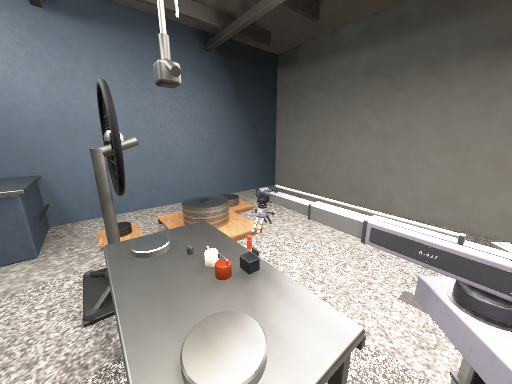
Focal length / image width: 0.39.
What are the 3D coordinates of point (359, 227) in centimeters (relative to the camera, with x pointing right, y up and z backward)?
(39.8, -13.7, -81.5)

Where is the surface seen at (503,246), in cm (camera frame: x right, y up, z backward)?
(78.3, -17.2, -67.0)

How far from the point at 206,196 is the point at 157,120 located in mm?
2255

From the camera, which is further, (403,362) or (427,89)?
(427,89)

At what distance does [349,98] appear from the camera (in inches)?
199.20

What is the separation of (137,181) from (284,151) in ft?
14.347

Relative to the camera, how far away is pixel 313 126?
234.82 inches

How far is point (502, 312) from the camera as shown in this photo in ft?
1.694

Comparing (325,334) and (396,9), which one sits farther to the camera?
(396,9)

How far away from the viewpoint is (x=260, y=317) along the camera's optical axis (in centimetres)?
103.2

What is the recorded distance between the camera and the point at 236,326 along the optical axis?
91.5cm

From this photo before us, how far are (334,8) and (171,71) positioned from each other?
14.950 ft

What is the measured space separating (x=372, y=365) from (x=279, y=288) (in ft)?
3.593

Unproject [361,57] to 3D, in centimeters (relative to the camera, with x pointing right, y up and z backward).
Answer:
(234.9, 299.4, -471.3)

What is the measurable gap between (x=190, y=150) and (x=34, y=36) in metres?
3.153

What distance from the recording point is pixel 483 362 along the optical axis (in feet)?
1.594

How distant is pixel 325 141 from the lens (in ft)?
18.837

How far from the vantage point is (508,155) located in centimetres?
328.7

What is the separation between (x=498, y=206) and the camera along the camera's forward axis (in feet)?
11.324

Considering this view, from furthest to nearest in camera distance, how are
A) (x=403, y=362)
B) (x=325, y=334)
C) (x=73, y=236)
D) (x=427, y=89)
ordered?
(x=427, y=89), (x=73, y=236), (x=403, y=362), (x=325, y=334)

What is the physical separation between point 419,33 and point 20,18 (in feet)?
22.176

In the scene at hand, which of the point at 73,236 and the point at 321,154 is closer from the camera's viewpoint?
the point at 73,236

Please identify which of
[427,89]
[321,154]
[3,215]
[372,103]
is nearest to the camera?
[3,215]
